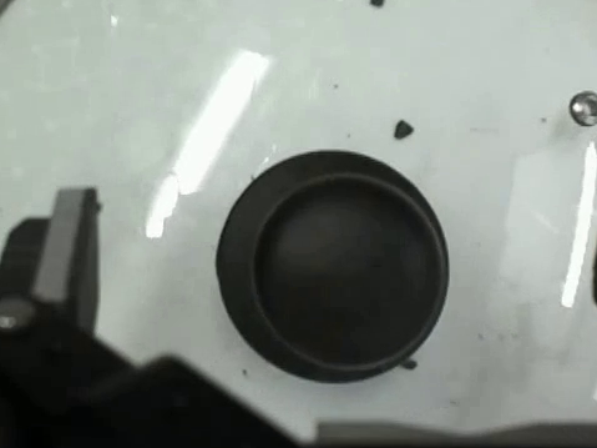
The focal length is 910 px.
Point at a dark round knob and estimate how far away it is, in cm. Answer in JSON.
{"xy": [334, 250], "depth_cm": 22.1}
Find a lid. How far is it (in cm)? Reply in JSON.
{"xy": [317, 44], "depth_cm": 27.8}
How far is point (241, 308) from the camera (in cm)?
22.9
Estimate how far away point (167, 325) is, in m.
0.271
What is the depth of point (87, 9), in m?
0.280
